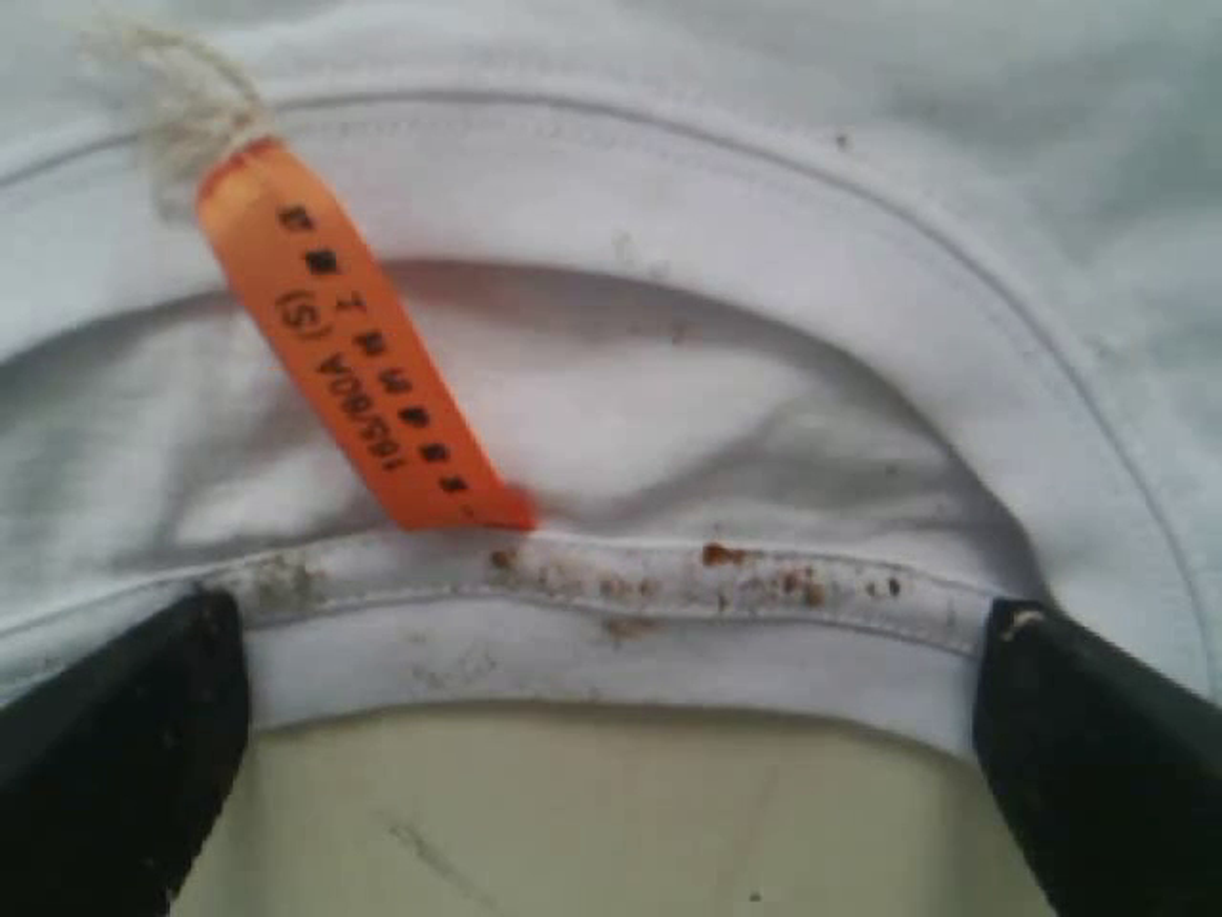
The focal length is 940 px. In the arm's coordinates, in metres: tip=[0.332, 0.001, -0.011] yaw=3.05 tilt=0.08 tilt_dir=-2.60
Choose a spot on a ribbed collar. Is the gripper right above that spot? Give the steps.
Ribbed collar: at (631, 619)
Going straight down, the gripper lands at: (618, 651)
Error right in the picture ≈ 0.003 m
Error up in the picture ≈ 0.005 m
Picture right, in the arm's axes = (cos(yaw), sin(yaw)) = (cos(3.05), sin(3.05)) = (-0.996, 0.091)
Picture up, in the arm's axes = (-sin(yaw), cos(yaw)) = (-0.091, -0.996)
Move = error right × picture right + error up × picture up = 0.003 × (-0.996, 0.091) + 0.005 × (-0.091, -0.996) = (-0.003, -0.005) m
New position = tip + move = (0.332, 0.001) + (-0.003, -0.005) = (0.329, -0.004) m
Distance to move = √((-0.003)² + (-0.005)²) = 0.006 m
Lined up (within 0.02 m)? 0.006 < 0.02, so yes
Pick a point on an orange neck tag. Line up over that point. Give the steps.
Orange neck tag: at (354, 335)
Going straight down, the gripper lands at: (618, 651)
Error right in the picture ≈ -0.028 m
Error up in the picture ≈ 0.046 m
Picture right, in the arm's axes = (cos(yaw), sin(yaw)) = (cos(3.05), sin(3.05)) = (-0.996, 0.091)
Picture up, in the arm's axes = (-sin(yaw), cos(yaw)) = (-0.091, -0.996)
Move = error right × picture right + error up × picture up = -0.028 × (-0.996, 0.091) + 0.046 × (-0.091, -0.996) = (0.024, -0.048) m
New position = tip + move = (0.332, 0.001) + (0.024, -0.048) = (0.356, -0.047) m
Distance to move = √(0.024² + (-0.048)²) = 0.054 m
Lined up before the move (within 0.02 m)? 0.054 ≥ 0.02, so no
